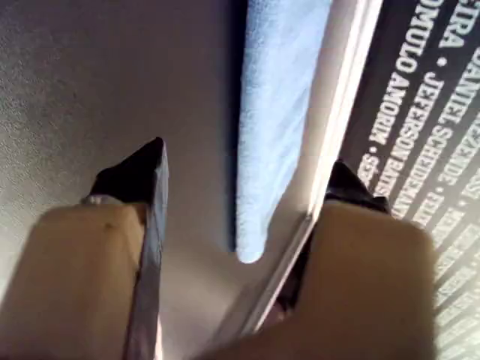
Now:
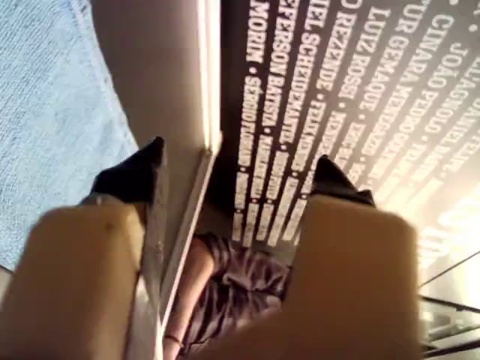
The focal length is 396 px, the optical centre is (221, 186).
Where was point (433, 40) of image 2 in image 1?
out of view
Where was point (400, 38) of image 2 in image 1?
out of view
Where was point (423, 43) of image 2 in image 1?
out of view
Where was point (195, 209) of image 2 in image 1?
[284, 270]
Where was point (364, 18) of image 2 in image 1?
out of view
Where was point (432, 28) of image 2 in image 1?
out of view
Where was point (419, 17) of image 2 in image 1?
out of view
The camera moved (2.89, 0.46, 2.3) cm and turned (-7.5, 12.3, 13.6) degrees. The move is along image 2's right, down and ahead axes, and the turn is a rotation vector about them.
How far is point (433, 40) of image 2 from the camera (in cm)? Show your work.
Same point in image 1: out of view, so can't triangulate
Depth by eye ≈ 58.0 cm
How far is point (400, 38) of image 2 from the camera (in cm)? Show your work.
Same point in image 1: out of view, so can't triangulate
Depth by eye ≈ 59.2 cm
